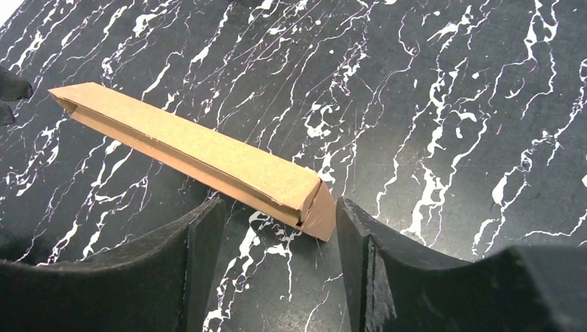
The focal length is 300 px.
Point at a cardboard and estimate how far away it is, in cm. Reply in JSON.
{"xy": [280, 188], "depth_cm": 16.1}
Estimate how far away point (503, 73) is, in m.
0.302
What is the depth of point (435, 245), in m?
0.266
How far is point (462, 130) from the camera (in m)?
0.292
